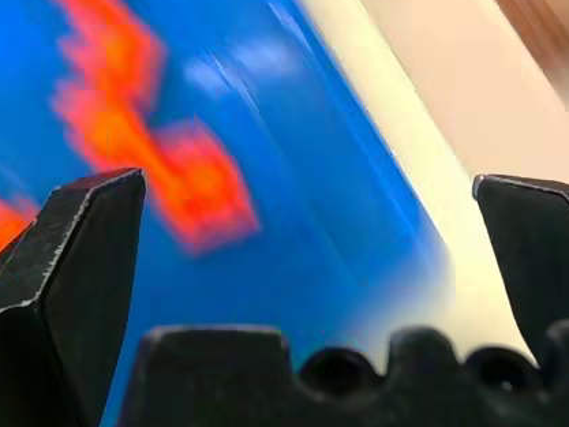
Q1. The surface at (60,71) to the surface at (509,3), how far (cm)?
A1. about 22 cm

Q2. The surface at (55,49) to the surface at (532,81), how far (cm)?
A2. about 23 cm

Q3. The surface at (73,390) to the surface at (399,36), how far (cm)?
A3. about 23 cm

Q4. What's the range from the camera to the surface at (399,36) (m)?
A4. about 0.25 m

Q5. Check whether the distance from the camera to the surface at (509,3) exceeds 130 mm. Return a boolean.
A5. true

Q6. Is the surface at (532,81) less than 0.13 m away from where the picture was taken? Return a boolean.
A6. false

